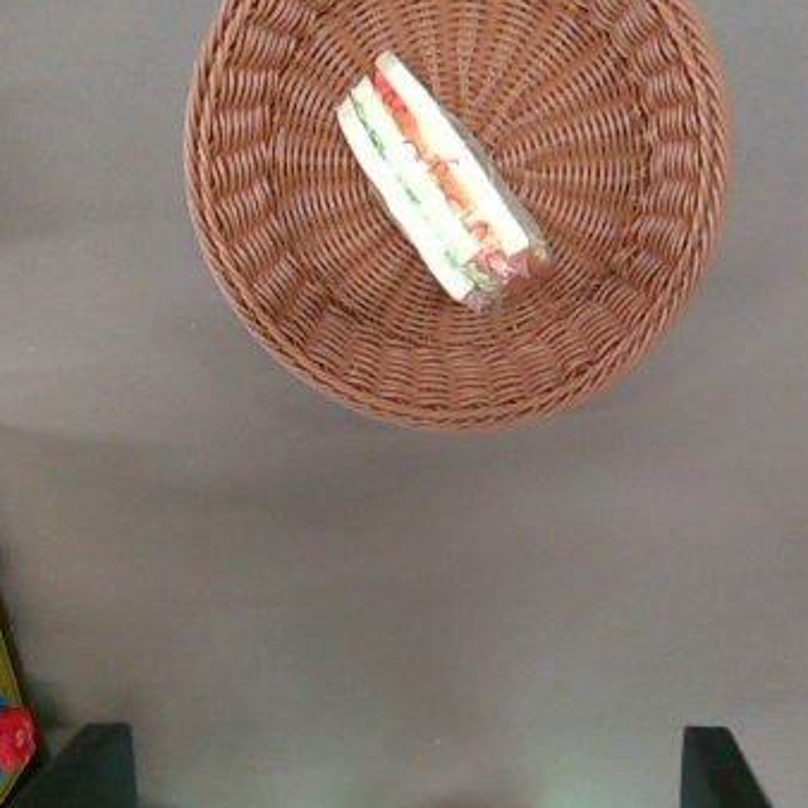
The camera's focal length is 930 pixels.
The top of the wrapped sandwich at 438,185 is 132 millimetres above the work surface.
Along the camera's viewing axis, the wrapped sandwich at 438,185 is 460 millimetres out.
